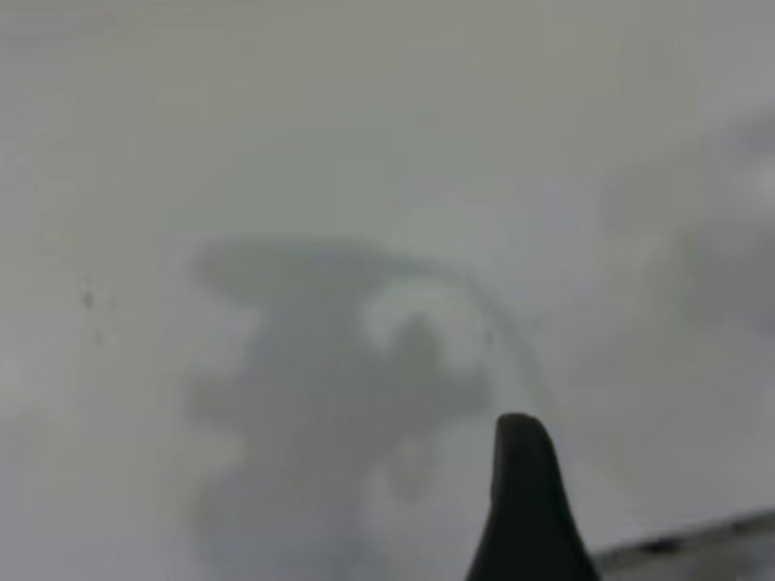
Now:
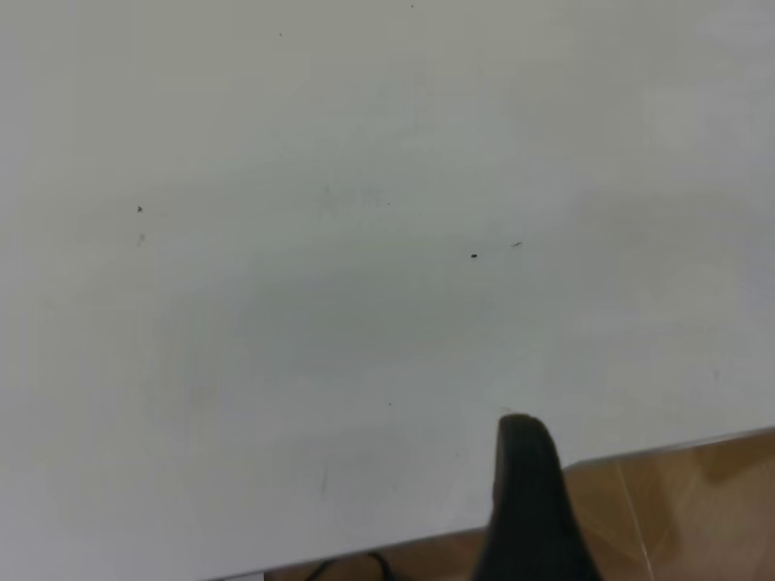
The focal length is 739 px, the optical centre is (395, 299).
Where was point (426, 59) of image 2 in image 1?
[427, 75]
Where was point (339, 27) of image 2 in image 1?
[311, 25]
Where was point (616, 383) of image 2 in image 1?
[631, 480]
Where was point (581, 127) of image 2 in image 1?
[615, 170]
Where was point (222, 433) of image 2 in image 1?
[227, 563]
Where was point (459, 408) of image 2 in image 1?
[471, 518]
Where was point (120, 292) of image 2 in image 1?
[88, 413]
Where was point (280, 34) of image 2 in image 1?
[233, 39]
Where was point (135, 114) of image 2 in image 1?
[59, 173]
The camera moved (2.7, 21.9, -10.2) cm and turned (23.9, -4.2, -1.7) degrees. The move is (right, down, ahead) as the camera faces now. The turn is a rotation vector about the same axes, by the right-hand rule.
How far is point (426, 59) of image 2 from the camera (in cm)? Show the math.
In image 1: (427, 75)
Lens distortion: small
With the camera's turn undone = (427, 75) rotated by (-23.9, 4.2, 1.7) degrees = (482, 392)
Shift in y = 392 − 59 = 333 px
Pixels from centre = 392 − 299 = 93 px
Depth = (focal length × move down − pixels from centre × move ahead) / shift = (739 × 21.9 − 93 × (-10.2)) / 333 = (16184.1 − (-948.6)) / 333 = 17132.7 / 333 = 51.4 cm
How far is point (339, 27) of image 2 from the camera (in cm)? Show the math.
In image 1: (311, 25)
Lens distortion: small
With the camera's turn undone = (311, 25) rotated by (-23.9, 4.2, 1.7) degrees = (373, 344)
Shift in y = 344 − 27 = 317 px
Pixels from centre = 344 − 299 = 45 px
Depth = (focal length × move down − pixels from centre × move ahead) / shift = (739 × 21.9 − 45 × (-10.2)) / 317 = (16184.1 − (-459)) / 317 = 16643.1 / 317 = 52.5 cm
